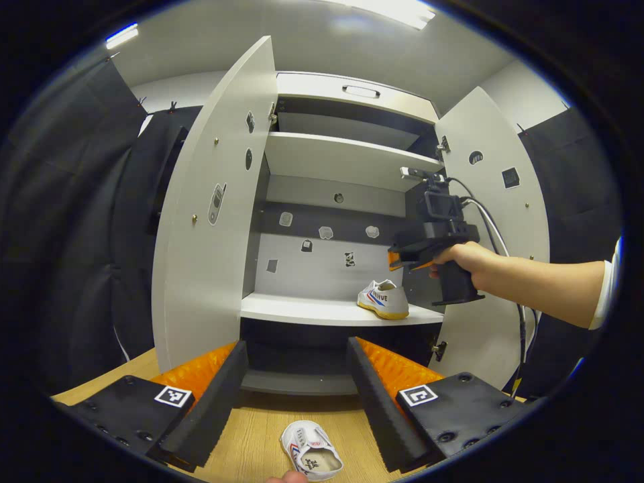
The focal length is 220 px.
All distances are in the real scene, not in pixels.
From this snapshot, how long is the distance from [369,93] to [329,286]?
720mm

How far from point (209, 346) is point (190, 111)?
4.246 feet

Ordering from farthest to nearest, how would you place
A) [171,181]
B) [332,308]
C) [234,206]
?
[332,308] → [234,206] → [171,181]

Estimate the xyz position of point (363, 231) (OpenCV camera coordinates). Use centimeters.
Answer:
(14.2, -3.8, 72.2)

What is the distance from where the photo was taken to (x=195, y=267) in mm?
186

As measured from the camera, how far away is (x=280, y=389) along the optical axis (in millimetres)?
344

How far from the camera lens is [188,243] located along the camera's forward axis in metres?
0.166

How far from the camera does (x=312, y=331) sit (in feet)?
2.109

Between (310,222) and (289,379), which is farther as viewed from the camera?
(310,222)

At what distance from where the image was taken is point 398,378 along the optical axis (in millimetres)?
87

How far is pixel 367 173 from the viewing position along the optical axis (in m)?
0.634

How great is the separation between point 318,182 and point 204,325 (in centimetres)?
62.3

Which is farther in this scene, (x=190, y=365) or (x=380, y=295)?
(x=380, y=295)

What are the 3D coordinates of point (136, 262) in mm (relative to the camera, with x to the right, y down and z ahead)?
(-799, 104, 669)

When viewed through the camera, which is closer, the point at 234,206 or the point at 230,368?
the point at 230,368

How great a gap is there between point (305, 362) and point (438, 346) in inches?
13.75

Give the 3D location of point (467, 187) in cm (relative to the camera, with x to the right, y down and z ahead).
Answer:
(33.6, -13.8, 39.1)

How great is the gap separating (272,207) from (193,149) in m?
0.544

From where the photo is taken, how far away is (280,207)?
2.263 ft

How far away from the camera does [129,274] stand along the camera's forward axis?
63.4 centimetres

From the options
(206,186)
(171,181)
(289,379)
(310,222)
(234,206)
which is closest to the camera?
(171,181)

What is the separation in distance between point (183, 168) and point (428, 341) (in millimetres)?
628

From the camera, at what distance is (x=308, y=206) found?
0.702m
